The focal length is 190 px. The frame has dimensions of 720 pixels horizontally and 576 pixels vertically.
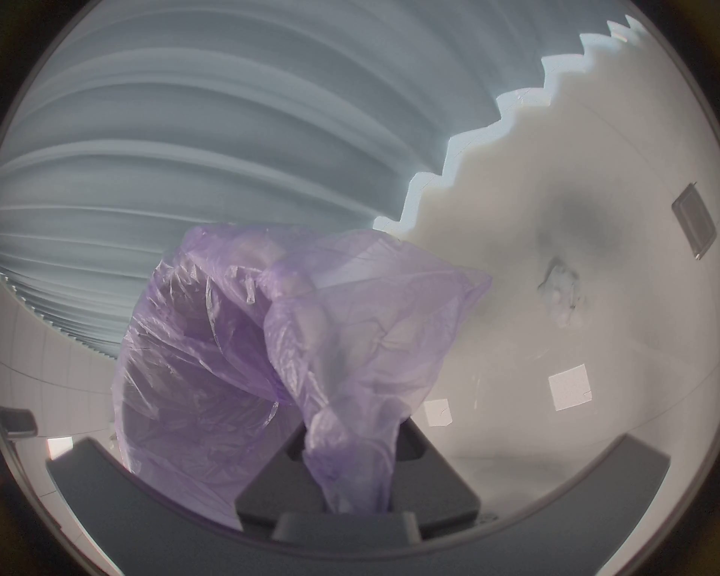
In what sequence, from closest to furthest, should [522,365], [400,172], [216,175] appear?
[522,365] → [216,175] → [400,172]

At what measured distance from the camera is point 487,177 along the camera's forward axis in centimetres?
40.0

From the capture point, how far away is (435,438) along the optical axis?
44.7 cm

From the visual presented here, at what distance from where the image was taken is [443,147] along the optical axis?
1.507 feet

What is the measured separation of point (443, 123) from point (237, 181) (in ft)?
1.927

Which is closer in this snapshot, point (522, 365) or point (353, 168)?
point (522, 365)

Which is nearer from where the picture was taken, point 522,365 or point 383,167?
point 522,365

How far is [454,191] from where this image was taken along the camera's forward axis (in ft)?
1.581

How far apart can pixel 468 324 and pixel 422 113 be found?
1.742 feet

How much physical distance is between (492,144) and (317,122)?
44.9cm

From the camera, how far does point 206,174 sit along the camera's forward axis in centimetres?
39.1

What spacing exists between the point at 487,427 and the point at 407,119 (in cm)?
74.7

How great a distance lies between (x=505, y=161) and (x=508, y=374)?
498mm

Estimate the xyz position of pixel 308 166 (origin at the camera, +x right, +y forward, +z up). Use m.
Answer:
(-0.128, 0.431, 0.303)

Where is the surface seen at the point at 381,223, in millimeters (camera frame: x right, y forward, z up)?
(86, 736, 250)

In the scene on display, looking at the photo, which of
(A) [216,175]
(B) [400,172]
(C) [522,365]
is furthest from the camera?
(B) [400,172]

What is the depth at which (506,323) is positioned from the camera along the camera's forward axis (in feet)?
1.171

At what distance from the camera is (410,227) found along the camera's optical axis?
62.5cm

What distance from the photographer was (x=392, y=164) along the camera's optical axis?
52.4 cm

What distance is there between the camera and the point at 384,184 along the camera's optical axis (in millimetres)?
541

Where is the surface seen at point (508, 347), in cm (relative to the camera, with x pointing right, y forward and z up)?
(31.9, 34.6, -12.8)

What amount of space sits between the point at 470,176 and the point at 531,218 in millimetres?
203

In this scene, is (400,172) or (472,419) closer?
(472,419)
